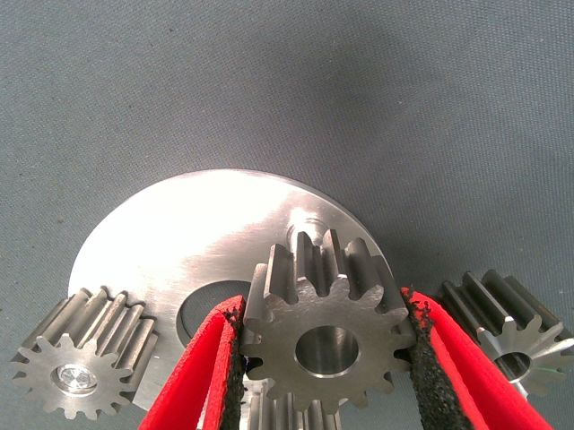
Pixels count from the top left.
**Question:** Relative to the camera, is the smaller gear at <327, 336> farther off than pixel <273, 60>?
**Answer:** no

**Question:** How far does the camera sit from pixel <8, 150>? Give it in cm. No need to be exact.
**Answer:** 12 centimeters

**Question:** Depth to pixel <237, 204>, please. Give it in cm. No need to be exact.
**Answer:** 12 centimeters

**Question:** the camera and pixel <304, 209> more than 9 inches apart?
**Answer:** no

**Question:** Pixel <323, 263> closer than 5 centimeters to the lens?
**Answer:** no

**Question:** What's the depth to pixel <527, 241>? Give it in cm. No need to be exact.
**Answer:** 14 centimeters

